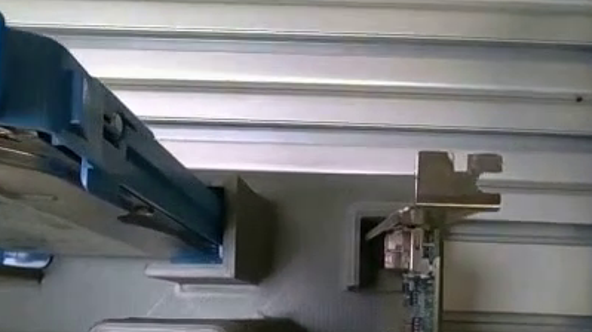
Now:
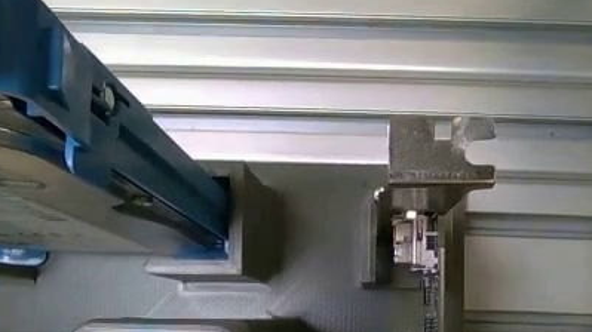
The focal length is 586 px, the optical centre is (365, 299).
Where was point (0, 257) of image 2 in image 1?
[7, 259]
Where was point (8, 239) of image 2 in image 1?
[16, 243]
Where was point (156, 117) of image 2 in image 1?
[155, 132]
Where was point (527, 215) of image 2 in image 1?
[501, 222]
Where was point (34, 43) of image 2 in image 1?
[59, 85]
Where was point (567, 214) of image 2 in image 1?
[538, 221]
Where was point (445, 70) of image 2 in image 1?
[425, 85]
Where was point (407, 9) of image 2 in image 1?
[390, 28]
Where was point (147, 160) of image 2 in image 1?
[150, 177]
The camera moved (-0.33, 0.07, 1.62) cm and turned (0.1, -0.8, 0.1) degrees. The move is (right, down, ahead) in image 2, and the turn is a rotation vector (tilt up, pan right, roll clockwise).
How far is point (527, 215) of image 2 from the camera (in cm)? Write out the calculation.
Same point in image 1: (501, 222)
Lens distortion: small
Without the rotation = (501, 222) rotated by (-0.1, 0.8, -0.1) degrees = (509, 223)
Disparity in x = 509 - 527 = -18 px
Pixels from centre = 509 - 365 = 144 px
Depth = (focal length * move right - pixels from centre * move ahead) / disparity = (586 * (-0.33) - 144 * 1.62) / (-18) = (-193.38 - 233.28) / (-18) = -426.66 / (-18) = 23.7 cm
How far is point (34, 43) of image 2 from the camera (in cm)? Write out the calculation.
Same point in image 1: (59, 85)
Lens distortion: small
Without the rotation = (59, 85) rotated by (-0.1, 0.8, -0.1) degrees = (69, 88)
Disparity in y = 88 - 43 = 45 px
Pixels from centre = 88 - 299 = -211 px
Depth = (focal length * move down - pixels from centre * move ahead) / disparity = (586 * 0.07 - (-211) * 1.62) / 45 = (41.02 - (-341.82)) / 45 = 382.84 / 45 = 8.5 cm
